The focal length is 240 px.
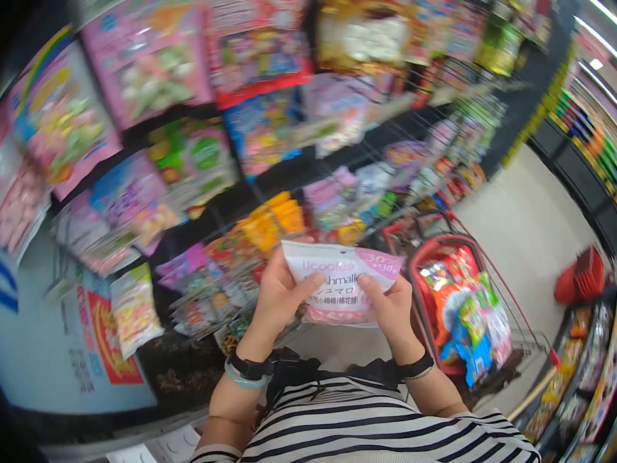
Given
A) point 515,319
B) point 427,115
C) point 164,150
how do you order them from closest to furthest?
point 164,150 → point 515,319 → point 427,115

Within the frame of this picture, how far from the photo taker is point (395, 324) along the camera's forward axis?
305mm

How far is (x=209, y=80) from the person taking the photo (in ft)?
0.912

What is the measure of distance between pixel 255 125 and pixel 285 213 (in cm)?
24.6

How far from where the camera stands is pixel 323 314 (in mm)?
361

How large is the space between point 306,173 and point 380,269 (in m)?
0.866

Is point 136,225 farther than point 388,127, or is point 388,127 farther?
point 388,127

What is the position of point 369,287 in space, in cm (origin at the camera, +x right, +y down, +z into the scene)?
(8.3, 7.8, 31.2)

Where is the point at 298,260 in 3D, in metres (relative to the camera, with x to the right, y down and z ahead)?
(-0.013, 0.038, 0.314)

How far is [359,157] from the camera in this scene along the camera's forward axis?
39.14 inches

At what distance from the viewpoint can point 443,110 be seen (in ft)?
3.134

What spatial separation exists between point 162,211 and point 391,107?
0.520 m

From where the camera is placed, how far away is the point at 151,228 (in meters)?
0.445

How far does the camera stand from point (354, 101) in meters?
0.489

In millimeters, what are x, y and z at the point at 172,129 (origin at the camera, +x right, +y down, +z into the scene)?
(-267, -193, 372)

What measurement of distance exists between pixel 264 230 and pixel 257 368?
0.375 metres

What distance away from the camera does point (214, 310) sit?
79.9 cm

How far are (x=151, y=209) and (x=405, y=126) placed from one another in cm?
91.0

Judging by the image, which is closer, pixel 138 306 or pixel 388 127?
pixel 138 306

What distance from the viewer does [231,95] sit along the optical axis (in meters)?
0.321

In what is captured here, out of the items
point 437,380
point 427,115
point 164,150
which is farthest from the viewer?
point 427,115

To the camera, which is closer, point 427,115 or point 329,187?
point 329,187

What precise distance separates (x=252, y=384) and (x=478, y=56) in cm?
111.7
